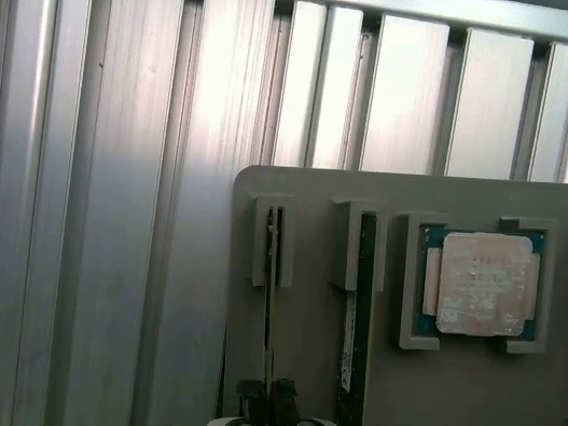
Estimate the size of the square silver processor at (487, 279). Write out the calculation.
Physical size ≈ 4.3 cm
Endpoints: (483, 335), (491, 233)
Size in pixels = sqrt((491 - 483)^2 + (335 - 233)^2) = 102 px
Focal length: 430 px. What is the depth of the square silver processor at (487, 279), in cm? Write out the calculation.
Distance from the camera = focal length * physical size / size in pixels = 430 * 4.3 / 102 = 18.1 cm
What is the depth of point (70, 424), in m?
0.197
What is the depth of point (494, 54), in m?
0.191
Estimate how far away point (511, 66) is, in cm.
19.1
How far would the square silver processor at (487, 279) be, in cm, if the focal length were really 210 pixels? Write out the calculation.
Distance from the camera = focal length * physical size / size in pixels = 210 * 4.3 / 102 = 8.9 cm
